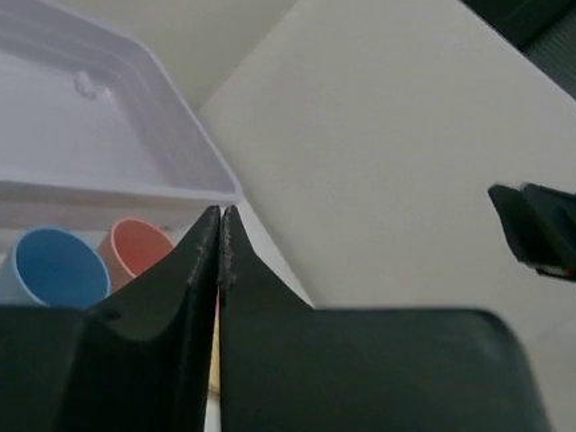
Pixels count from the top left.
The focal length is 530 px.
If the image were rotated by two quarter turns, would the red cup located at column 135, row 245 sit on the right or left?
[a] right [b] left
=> a
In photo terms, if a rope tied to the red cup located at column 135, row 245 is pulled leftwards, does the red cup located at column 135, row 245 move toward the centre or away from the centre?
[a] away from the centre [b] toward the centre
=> a
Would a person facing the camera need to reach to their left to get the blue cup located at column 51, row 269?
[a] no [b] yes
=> a
